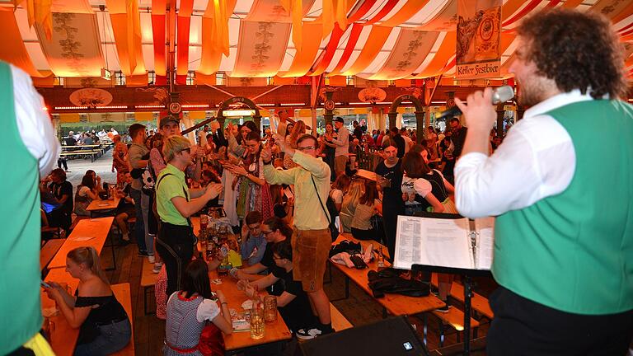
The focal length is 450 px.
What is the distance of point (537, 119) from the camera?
1009 mm

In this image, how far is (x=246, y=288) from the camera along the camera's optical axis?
3.45 m

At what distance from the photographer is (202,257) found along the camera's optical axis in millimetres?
4535

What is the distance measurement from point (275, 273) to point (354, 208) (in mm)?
1962

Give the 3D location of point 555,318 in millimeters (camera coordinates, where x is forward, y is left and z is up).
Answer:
(1050, -558, -328)

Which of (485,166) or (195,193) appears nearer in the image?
(485,166)

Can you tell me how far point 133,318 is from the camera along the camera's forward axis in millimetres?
4512

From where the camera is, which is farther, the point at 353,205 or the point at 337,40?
the point at 337,40

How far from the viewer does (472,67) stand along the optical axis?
521 cm

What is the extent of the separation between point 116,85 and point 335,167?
833 cm

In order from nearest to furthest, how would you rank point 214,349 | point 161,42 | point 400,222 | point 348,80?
point 400,222
point 214,349
point 161,42
point 348,80

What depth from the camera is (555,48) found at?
103 centimetres

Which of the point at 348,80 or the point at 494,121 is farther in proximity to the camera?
the point at 348,80

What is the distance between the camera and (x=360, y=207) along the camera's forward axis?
204 inches

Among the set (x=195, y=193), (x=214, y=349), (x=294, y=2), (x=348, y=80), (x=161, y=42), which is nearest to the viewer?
(x=214, y=349)

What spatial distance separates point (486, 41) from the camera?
5.00 meters

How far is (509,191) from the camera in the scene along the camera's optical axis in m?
0.97

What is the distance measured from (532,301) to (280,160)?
6.05 metres

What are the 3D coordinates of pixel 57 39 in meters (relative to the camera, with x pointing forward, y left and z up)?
(9.70, 5.58, 2.97)

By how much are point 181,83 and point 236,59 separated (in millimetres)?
3241

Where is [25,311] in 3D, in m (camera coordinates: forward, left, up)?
(0.90, 0.58, -0.27)

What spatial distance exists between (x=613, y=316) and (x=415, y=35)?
12.0 m

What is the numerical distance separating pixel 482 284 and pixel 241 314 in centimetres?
303
